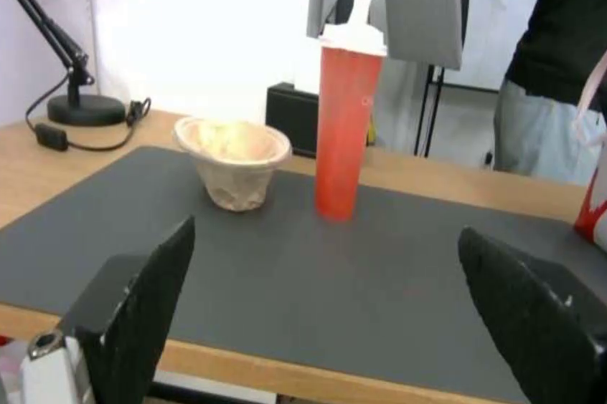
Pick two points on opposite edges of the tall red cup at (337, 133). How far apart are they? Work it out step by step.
Real size ≈ 6.3 cm
Edge pixels: (317, 130), (365, 139)
Apparent size = √((365 - 317)² + (139 - 130)²) = 49 px
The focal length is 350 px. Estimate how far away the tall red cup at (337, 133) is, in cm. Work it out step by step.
Distance = focal length · real size / apparent size = 350 · 6.3 / 49 = 45.0 cm
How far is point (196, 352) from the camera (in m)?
0.269
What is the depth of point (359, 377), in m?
0.265
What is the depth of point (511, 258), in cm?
10.3
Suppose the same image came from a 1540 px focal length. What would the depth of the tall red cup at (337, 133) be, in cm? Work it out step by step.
Distance = focal length · real size / apparent size = 1540 · 6.3 / 49 = 198.0 cm
